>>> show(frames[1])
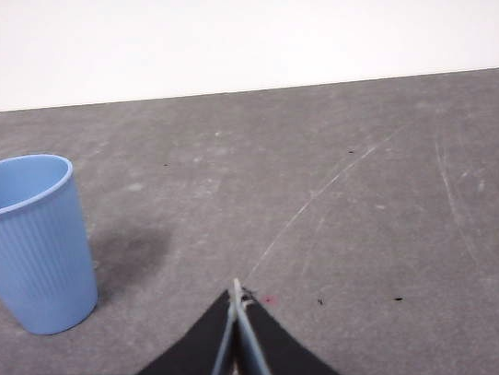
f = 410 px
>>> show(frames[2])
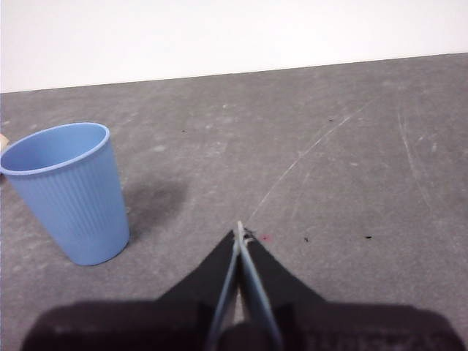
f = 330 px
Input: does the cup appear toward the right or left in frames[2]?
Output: left
